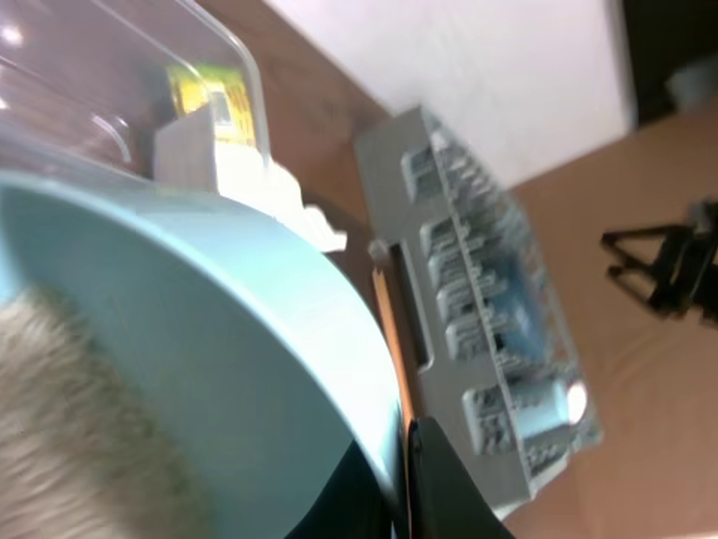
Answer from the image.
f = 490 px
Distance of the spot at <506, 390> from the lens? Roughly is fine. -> 471 mm
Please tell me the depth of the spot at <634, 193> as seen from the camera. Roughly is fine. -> 1008 mm
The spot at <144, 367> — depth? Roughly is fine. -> 142 mm
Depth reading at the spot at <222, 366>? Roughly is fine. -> 134 mm
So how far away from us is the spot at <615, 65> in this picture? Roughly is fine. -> 804 mm
